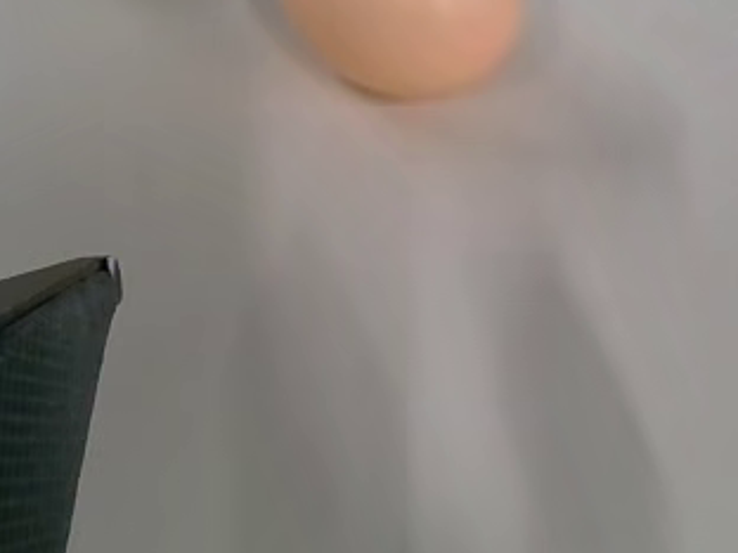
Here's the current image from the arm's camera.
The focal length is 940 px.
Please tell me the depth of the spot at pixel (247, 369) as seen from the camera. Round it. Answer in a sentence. The z-distance from the camera to the spot at pixel (247, 369) is 0.14 metres.
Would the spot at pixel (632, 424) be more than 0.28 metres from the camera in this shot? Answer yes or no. No
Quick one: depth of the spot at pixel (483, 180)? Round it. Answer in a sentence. From where the picture was taken, the spot at pixel (483, 180) is about 0.17 metres away.
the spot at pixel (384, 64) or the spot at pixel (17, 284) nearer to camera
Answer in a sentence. Of the spot at pixel (384, 64) and the spot at pixel (17, 284), the one in front from the camera's view is the spot at pixel (17, 284).
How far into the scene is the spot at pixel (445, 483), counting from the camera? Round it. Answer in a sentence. Seen from the camera, the spot at pixel (445, 483) lies at a depth of 0.13 metres.
